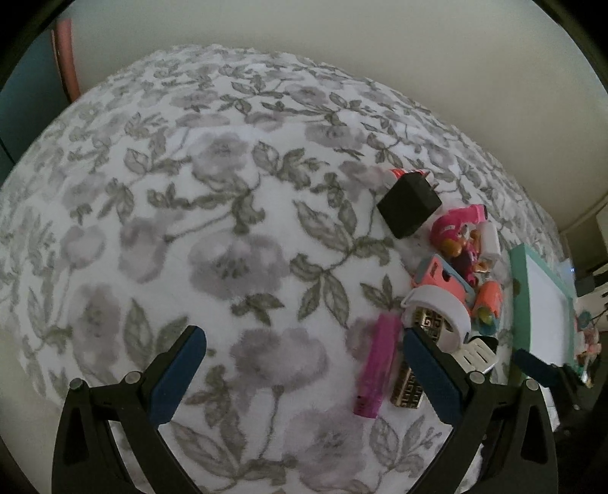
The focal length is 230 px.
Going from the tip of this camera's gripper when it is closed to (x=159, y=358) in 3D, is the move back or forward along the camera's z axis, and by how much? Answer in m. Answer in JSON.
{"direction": "back", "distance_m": 0.056}

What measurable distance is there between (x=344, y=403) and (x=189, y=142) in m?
0.288

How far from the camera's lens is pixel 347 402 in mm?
147

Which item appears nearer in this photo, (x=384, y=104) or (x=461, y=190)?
(x=461, y=190)

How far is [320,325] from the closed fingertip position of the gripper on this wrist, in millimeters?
40

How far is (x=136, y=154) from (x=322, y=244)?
0.231 metres

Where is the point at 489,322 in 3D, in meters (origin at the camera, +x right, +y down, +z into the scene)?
(0.173, 0.057, 0.160)

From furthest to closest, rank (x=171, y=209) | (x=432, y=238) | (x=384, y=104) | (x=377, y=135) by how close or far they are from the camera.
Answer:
(x=384, y=104), (x=377, y=135), (x=432, y=238), (x=171, y=209)

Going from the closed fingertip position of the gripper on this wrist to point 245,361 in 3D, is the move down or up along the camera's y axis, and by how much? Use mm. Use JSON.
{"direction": "down", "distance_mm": 34}

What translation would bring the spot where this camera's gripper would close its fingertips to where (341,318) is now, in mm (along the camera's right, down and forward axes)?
(29, 8, 41)

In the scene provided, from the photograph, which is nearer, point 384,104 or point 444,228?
point 444,228

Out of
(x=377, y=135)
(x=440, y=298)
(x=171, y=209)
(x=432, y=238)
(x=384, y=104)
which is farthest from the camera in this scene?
(x=384, y=104)

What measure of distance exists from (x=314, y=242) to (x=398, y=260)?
0.266ft

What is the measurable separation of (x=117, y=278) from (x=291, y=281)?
0.475ft

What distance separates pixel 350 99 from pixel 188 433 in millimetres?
458

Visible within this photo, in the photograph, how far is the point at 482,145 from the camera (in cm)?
39.8

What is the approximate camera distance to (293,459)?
122 mm

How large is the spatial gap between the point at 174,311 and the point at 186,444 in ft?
0.332

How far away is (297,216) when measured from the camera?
198 mm

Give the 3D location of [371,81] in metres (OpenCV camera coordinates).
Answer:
(0.143, -0.378, 0.368)

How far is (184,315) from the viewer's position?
0.490 ft

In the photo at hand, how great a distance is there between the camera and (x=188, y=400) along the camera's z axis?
0.415 feet

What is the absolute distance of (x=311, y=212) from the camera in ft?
0.665

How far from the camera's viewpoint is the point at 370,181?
234 mm

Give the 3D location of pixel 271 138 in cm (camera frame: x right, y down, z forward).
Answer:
(-3.5, -13.6, 23.1)

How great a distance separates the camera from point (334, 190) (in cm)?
21.8

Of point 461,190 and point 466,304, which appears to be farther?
point 461,190
